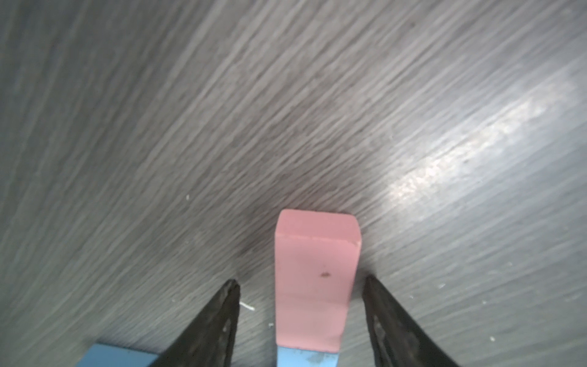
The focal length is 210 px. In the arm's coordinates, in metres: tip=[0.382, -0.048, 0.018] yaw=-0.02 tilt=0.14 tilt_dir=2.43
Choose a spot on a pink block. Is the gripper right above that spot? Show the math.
Pink block: at (315, 279)
Spot straight below the gripper: (298, 292)
Error right in the picture ≈ 0.007 m
Error up in the picture ≈ 0.025 m
Picture right, in the arm's axes = (cos(yaw), sin(yaw)) = (cos(-0.02), sin(-0.02)) = (1.000, -0.020)
Picture up, in the arm's axes = (-sin(yaw), cos(yaw)) = (0.020, 1.000)
Move = error right × picture right + error up × picture up = 0.007 × (1.000, -0.020) + 0.025 × (0.020, 1.000) = (0.007, 0.025) m
Goal = tip + move = (0.382, -0.048) + (0.007, 0.025) = (0.389, -0.023) m
Length of the move = √(0.007² + 0.025²) = 0.026 m
Lined up (within 0.02 m)? 0.026 ≥ 0.02, so no
